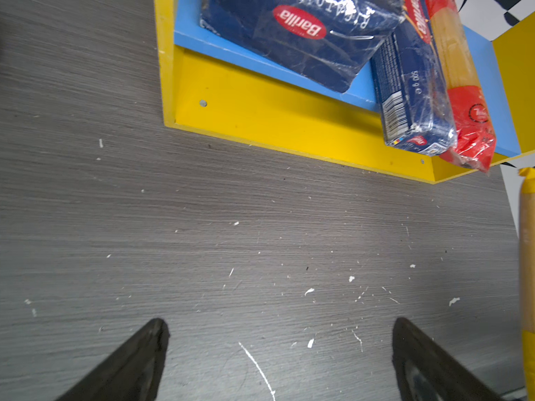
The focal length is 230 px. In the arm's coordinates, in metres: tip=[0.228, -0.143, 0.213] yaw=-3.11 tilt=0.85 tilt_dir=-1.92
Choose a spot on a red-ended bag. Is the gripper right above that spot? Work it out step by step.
Red-ended bag: pixel (465, 119)
Spot straight below the gripper: (206, 297)
Gap right in the image ≈ 0.225 m
Gap up in the image ≈ 0.169 m
Image right, in the arm's axes = (cos(yaw), sin(yaw)) = (cos(-3.11), sin(-3.11)) = (-1.000, -0.032)
Image up, in the arm's axes = (-sin(yaw), cos(yaw)) = (0.032, -1.000)
Move = gap right * image right + gap up * image up = 0.225 * (-1.000, -0.032) + 0.169 * (0.032, -1.000) = (-0.220, -0.176) m
Target = tip + move = (0.228, -0.143) + (-0.220, -0.176) = (0.008, -0.319) m
Distance to move = sqrt((-0.220)^2 + (-0.176)^2) = 0.282 m
Lined up (within 0.02 m)? 0.282 >= 0.02, so no
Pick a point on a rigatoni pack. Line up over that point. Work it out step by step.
Rigatoni pack: pixel (298, 35)
Spot straight below the gripper: (206, 297)
Gap right in the image ≈ 0.025 m
Gap up in the image ≈ 0.177 m
Image right, in the arm's axes = (cos(yaw), sin(yaw)) = (cos(-3.11), sin(-3.11)) = (-1.000, -0.032)
Image up, in the arm's axes = (-sin(yaw), cos(yaw)) = (0.032, -1.000)
Move = gap right * image right + gap up * image up = 0.025 * (-1.000, -0.032) + 0.177 * (0.032, -1.000) = (-0.019, -0.178) m
Target = tip + move = (0.228, -0.143) + (-0.019, -0.178) = (0.209, -0.321) m
Distance to move = sqrt((-0.019)^2 + (-0.178)^2) = 0.179 m
Lined up already (within 0.02 m)? 0.179 >= 0.02, so no
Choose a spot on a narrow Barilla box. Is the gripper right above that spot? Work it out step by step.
Narrow Barilla box: pixel (408, 94)
Spot straight below the gripper: (206, 297)
Gap right in the image ≈ 0.142 m
Gap up in the image ≈ 0.172 m
Image right, in the arm's axes = (cos(yaw), sin(yaw)) = (cos(-3.11), sin(-3.11)) = (-1.000, -0.032)
Image up, in the arm's axes = (-sin(yaw), cos(yaw)) = (0.032, -1.000)
Move = gap right * image right + gap up * image up = 0.142 * (-1.000, -0.032) + 0.172 * (0.032, -1.000) = (-0.136, -0.177) m
Target = tip + move = (0.228, -0.143) + (-0.136, -0.177) = (0.092, -0.320) m
Distance to move = sqrt((-0.136)^2 + (-0.177)^2) = 0.223 m
Lined up (within 0.02 m)? 0.223 >= 0.02, so no
